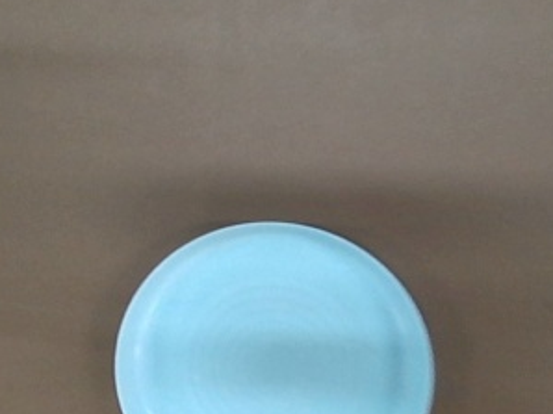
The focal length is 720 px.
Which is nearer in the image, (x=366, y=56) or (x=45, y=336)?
(x=366, y=56)

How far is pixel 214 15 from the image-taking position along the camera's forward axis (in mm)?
399

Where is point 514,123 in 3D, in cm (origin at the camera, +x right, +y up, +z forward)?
(12.7, 4.4, 39.5)

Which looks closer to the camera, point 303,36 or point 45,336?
point 303,36

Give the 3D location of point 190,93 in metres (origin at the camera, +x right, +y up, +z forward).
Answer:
(-0.048, 0.061, 0.405)

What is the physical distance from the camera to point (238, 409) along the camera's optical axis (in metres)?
0.42

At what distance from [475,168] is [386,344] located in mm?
110

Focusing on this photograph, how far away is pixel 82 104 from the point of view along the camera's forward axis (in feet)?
1.34

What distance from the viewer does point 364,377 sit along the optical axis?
0.41 meters

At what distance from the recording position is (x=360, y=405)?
0.41 m

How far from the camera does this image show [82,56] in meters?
0.41

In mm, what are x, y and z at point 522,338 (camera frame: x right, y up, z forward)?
(141, -76, 409)

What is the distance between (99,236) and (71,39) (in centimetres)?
11.0

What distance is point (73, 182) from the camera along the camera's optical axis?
0.42 metres

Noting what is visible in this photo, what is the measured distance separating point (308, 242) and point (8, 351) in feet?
0.65

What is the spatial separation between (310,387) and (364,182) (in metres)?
0.12

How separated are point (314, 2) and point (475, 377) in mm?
229

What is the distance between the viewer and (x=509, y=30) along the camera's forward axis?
0.39 metres

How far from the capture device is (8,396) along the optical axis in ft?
1.43

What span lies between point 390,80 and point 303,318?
5.49 inches
